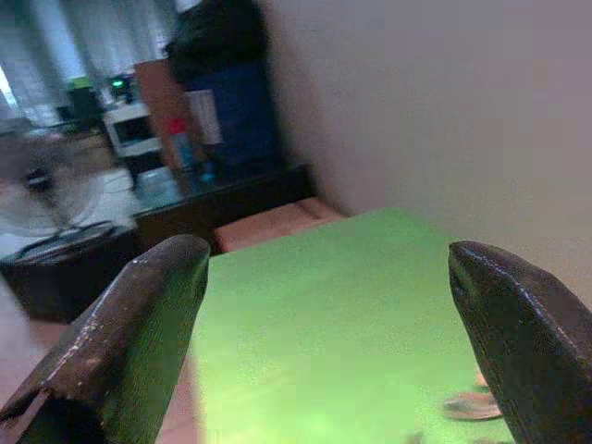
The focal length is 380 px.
is point (350, 413) more distant from the lens than point (400, 346)
(Y/N) N
is point (340, 94) more distant from the lens than point (489, 99)
(Y/N) Y
is point (343, 202) more distant from the lens than point (188, 313)
(Y/N) Y
Depth estimate for point (457, 289), please. Answer in cm. 10.1 centimeters
Find the real distance, not the image one, between point (400, 346) and point (457, 289). Answer in cm. 36.2 centimeters
